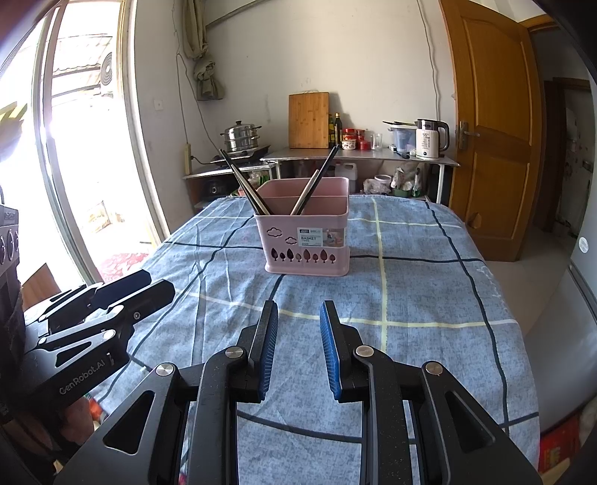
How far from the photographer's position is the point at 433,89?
1134 millimetres

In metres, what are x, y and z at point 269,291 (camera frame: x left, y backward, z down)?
(0.043, -0.362, 0.065)

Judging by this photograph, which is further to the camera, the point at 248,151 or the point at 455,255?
the point at 248,151

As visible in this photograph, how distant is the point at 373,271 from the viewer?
0.38 metres

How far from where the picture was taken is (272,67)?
4.479 feet

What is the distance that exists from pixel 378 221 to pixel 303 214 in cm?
24.2

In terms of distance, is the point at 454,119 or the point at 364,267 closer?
the point at 364,267

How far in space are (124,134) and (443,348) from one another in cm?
180.9

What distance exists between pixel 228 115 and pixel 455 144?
5.767 ft

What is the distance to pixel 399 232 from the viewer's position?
47.2 cm

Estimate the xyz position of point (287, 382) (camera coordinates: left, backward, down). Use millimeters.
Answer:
(10, -228, 149)

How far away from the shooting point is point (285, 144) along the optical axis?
169.4 centimetres

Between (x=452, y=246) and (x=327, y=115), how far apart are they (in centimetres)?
141.3

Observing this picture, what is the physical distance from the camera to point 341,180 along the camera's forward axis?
0.38 meters

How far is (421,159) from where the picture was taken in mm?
1079

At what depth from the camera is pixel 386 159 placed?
1.14 meters

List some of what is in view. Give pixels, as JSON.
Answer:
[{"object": "glass door", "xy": [75, 149]}]

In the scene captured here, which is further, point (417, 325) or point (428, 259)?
point (428, 259)
